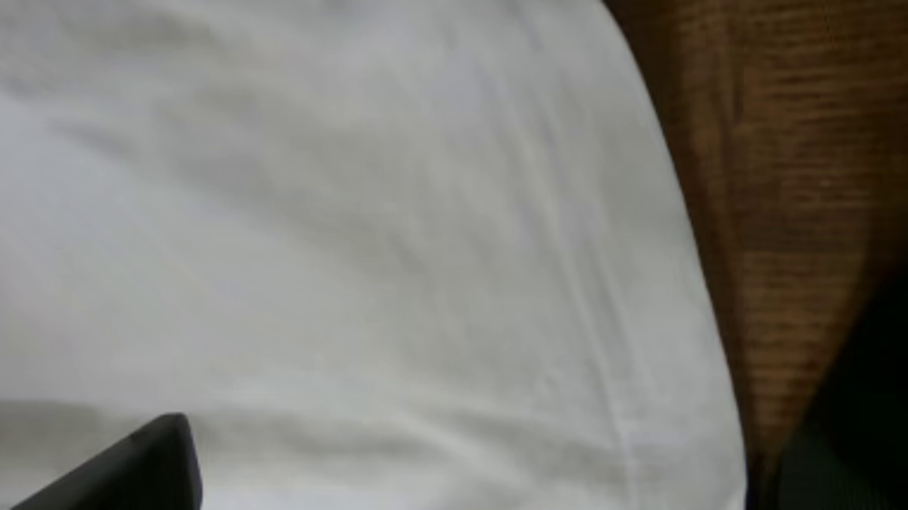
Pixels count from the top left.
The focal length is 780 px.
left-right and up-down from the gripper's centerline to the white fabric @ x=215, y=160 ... left 64 mm, then up 3 mm
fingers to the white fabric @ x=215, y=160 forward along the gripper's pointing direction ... 81 mm
